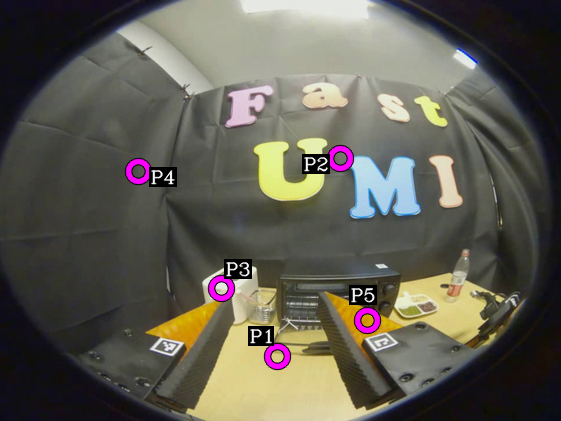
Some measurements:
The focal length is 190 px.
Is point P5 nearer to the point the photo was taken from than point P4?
Yes.
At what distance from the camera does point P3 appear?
Roughly 47.9 cm.
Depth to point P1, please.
Roughly 32.7 cm.
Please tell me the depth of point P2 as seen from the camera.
Roughly 83.6 cm.
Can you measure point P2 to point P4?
Roughly 98.8 cm.
